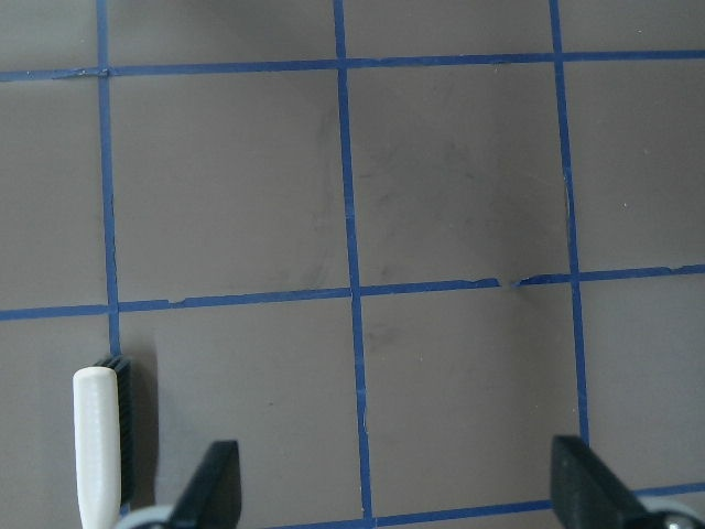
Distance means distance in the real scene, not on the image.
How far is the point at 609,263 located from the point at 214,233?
0.421 meters

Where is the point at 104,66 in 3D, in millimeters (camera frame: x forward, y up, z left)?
(512, 196, 257)

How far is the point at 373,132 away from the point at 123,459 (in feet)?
1.331

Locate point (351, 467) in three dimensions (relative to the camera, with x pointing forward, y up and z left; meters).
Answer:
(0.526, -0.214, 0.007)

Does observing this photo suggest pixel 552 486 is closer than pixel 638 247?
Yes

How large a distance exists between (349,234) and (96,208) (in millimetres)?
255

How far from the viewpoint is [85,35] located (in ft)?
1.680

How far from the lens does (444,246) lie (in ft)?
1.763

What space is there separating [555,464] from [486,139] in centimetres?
45.0

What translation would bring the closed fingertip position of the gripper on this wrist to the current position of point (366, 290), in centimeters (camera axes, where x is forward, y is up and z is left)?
(37.1, 2.9, 0.3)

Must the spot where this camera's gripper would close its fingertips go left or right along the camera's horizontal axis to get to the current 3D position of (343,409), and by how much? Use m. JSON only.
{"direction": "left", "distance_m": 0.027}

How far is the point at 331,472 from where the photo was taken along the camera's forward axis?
1.720 feet

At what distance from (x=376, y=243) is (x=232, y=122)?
0.629 feet

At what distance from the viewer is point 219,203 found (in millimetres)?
520

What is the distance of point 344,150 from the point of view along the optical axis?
531 mm

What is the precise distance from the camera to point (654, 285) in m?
0.554

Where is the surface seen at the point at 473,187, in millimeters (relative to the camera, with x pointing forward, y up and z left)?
(541, 78, -121)

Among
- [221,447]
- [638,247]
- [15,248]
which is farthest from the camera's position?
[638,247]

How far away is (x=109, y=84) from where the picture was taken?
51.2 centimetres

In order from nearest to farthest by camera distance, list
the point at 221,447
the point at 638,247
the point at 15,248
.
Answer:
the point at 221,447, the point at 15,248, the point at 638,247

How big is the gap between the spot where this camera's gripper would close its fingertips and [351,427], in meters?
0.384

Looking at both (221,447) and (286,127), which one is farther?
(286,127)

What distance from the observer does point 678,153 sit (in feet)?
1.833

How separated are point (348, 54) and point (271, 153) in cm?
13.3

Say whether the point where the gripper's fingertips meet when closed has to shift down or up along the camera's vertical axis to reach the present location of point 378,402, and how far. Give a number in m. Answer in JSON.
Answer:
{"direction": "down", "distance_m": 0.087}

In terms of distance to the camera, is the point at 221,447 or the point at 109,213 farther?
the point at 109,213

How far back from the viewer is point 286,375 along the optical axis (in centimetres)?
52.3
